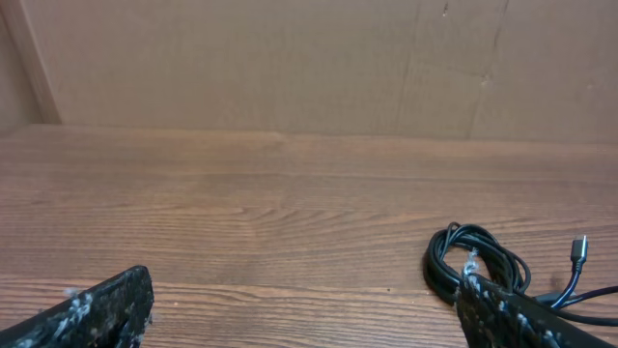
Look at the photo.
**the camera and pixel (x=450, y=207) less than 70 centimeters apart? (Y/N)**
Y

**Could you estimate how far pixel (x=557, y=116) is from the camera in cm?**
60.2 centimeters

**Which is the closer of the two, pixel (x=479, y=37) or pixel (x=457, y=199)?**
Pixel (x=457, y=199)

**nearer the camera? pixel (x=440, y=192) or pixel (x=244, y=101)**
Pixel (x=440, y=192)

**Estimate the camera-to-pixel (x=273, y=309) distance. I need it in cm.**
27.7 centimeters

